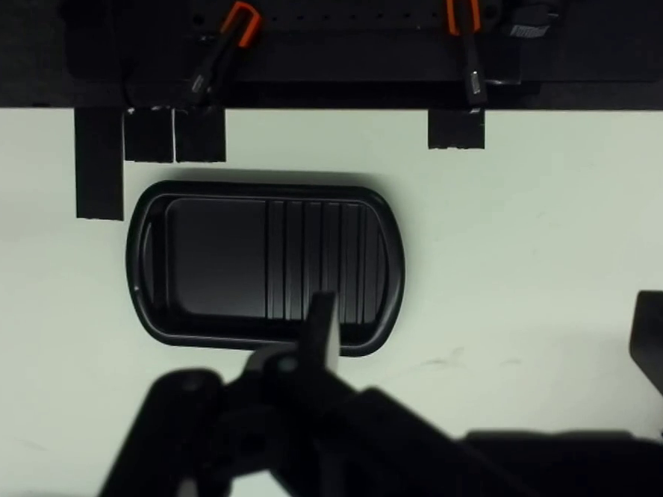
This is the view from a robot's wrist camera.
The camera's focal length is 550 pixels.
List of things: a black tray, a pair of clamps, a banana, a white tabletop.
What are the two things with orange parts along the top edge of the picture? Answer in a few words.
Black and orange clamps
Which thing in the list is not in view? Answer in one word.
Banana
What is the distance between the camera and the spot at pixel 641,421 (m)? Format: JSON
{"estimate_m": 0.479}
distance the black ridged tray located at 215,257 and the spot at pixel 165,349
Answer in m. Format: JSON
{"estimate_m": 0.109}
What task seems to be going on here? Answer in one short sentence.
A robot arm seems to be reaching toward an empty black tray on a white table.
